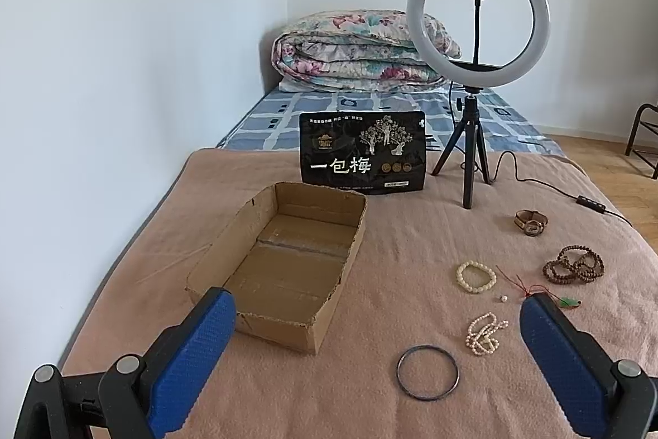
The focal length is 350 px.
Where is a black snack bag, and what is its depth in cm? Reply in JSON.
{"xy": [373, 153], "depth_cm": 63.9}
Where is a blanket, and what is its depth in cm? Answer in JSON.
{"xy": [287, 438], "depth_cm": 26.8}
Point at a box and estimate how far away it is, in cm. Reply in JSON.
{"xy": [283, 257], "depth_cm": 48.7}
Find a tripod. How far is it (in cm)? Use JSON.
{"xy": [470, 123], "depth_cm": 61.8}
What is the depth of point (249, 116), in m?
1.075
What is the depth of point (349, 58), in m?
1.276
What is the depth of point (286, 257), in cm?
48.4
